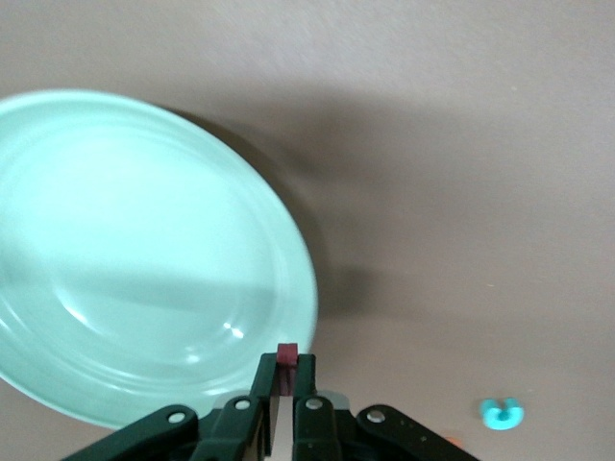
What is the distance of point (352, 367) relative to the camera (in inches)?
9.39

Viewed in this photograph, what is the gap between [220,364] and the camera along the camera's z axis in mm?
225

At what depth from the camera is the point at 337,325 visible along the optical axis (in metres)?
0.225

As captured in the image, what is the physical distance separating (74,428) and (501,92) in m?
0.342

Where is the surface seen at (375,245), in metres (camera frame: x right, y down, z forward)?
(0.035, 0.006, 0.203)

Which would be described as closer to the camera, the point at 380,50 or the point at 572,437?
the point at 380,50

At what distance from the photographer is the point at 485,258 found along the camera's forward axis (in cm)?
20.5

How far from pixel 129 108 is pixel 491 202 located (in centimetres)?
17.7

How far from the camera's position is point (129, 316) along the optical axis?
217mm

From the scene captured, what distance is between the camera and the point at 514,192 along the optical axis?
0.621ft

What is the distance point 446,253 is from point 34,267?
227 mm

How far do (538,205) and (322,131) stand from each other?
0.389ft

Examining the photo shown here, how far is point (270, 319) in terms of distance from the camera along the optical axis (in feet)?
0.682

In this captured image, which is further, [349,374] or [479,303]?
[349,374]

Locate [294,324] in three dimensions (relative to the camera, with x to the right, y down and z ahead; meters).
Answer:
(-0.009, 0.048, 0.199)

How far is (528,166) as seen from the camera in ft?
0.603

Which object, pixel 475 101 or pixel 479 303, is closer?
pixel 475 101

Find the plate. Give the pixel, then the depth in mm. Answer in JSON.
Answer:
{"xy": [115, 249], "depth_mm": 200}
